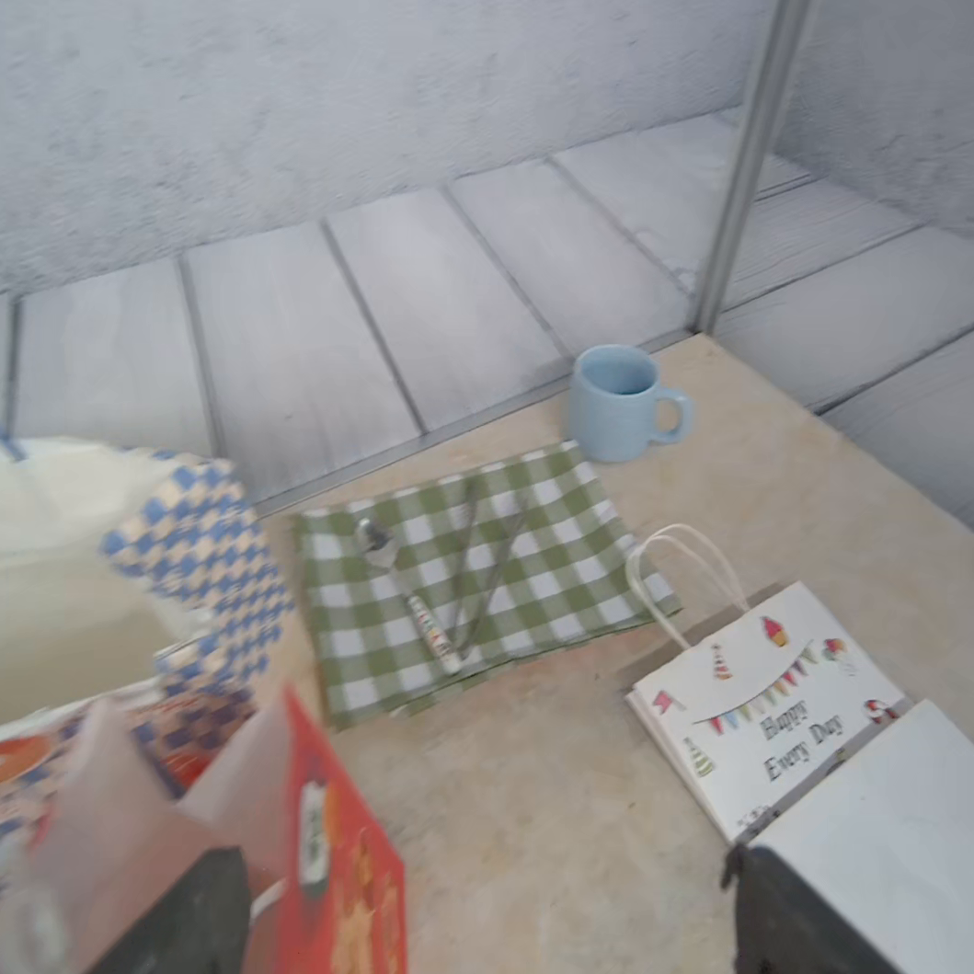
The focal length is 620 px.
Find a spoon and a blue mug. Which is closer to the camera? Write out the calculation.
Spoon: at (376, 539), depth ≈ 59.5 cm
Blue mug: at (615, 382), depth ≈ 67.0 cm
Depths: 59.5 < 67.0
Closer: spoon
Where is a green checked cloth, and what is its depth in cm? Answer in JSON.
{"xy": [567, 601], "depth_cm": 55.9}
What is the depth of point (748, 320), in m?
0.78
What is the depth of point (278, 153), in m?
0.50
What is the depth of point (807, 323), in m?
0.72
